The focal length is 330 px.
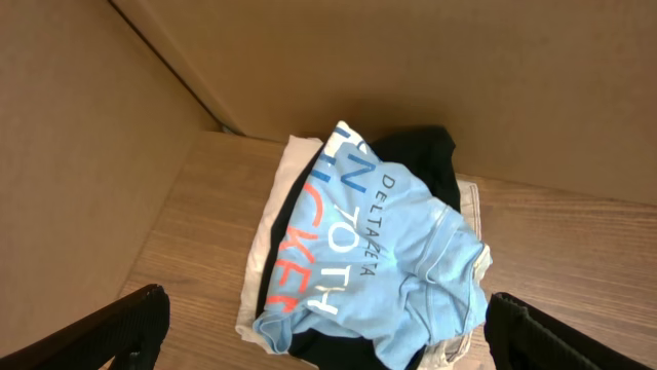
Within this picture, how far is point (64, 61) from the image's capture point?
37.8cm

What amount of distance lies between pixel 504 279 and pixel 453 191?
15.6 centimetres

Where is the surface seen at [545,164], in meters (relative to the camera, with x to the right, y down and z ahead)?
(0.274, -0.027, 0.420)

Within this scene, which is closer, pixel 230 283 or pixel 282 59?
pixel 282 59

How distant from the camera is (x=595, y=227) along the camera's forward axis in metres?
0.456

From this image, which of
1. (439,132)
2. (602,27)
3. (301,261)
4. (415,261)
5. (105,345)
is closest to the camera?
(105,345)

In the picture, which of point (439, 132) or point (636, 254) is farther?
point (636, 254)

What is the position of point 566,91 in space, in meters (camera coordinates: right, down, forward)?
(0.214, -0.086, 0.300)

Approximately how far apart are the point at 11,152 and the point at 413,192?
425mm

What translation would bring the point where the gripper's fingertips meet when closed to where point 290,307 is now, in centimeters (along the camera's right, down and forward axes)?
(-4.0, 9.0, 24.3)

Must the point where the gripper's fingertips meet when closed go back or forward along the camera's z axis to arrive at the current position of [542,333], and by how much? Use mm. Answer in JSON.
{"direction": "back", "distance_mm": 24}

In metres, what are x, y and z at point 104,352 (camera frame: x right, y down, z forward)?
(-0.048, 0.035, 0.069)

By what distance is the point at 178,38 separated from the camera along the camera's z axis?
38.5 centimetres

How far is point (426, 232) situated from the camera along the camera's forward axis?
0.337 meters

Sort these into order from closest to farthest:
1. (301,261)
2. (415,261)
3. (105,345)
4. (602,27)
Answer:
(105,345)
(602,27)
(415,261)
(301,261)

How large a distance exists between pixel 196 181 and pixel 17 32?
11.42 inches

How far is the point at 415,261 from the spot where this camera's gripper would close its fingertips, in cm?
26.0

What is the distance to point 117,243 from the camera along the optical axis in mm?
487

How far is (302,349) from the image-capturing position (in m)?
0.357

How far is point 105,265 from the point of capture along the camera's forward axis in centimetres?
47.5

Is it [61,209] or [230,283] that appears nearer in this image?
[61,209]

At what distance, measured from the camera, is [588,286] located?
1.398 feet

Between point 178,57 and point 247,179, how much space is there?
0.684ft

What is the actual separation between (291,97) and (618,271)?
1.586 ft

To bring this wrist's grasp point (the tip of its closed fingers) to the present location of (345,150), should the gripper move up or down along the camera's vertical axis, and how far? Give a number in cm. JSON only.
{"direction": "up", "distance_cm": 7.3}

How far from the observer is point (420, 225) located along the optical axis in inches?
13.37

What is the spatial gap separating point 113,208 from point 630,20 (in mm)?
588
